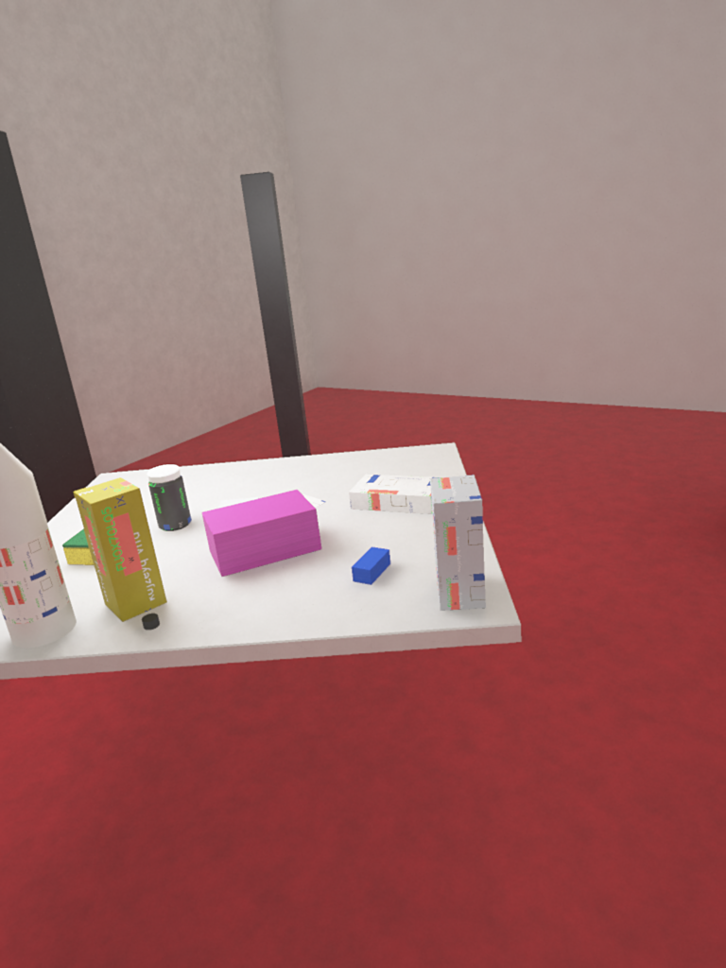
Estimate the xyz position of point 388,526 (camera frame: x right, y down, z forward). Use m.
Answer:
(0.045, 0.075, 1.181)

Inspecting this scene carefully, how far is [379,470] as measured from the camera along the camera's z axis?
144.8 cm

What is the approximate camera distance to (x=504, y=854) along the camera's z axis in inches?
48.88

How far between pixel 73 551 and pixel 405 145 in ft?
11.869

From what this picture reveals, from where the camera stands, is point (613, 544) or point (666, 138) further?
point (666, 138)

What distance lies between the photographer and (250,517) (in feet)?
3.555

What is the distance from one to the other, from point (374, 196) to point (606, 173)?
142.4cm

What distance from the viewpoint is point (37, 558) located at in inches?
35.31

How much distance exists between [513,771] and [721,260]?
2.922 m

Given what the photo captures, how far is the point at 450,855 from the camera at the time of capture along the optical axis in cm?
124.9

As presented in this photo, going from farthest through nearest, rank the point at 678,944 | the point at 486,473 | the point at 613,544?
the point at 486,473, the point at 613,544, the point at 678,944

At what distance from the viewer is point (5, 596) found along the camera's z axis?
0.898 metres

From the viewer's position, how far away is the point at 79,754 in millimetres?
1596

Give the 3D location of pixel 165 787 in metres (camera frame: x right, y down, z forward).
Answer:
(-0.438, 0.675, 1.473)

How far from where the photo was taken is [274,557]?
1.089 m

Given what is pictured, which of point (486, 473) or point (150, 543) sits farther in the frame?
point (486, 473)

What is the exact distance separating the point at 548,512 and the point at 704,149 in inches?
79.21
